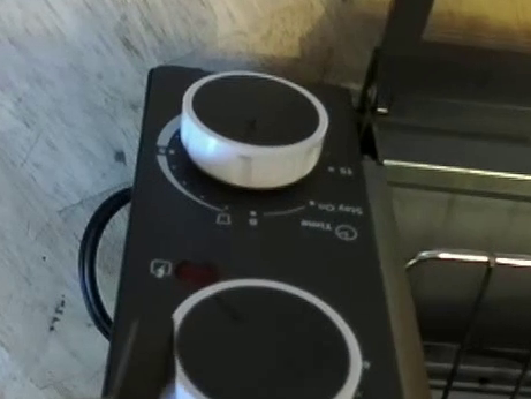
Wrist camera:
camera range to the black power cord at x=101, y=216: 0.312 meters
